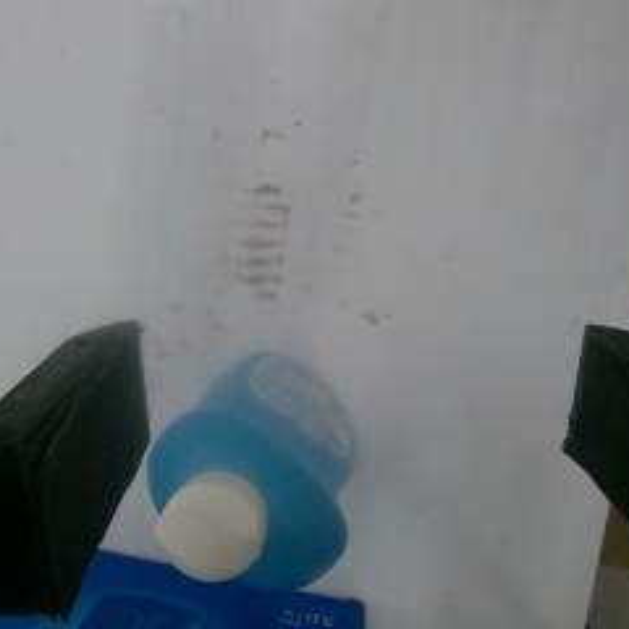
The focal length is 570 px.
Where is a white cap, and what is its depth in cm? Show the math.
Pixel: (210, 530)
Endpoints: (177, 565), (255, 487)
Apparent size = √((255 − 177)² + (565 − 487)²) = 110 px
Actual size ≈ 3.3 cm
Depth = focal length × actual size ÷ apparent size = 570 × 3.3 ÷ 110 = 17.1 cm
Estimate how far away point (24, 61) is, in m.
0.367
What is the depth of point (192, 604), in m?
0.341
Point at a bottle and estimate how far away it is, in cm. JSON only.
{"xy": [250, 462], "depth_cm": 20.0}
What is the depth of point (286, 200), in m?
0.357
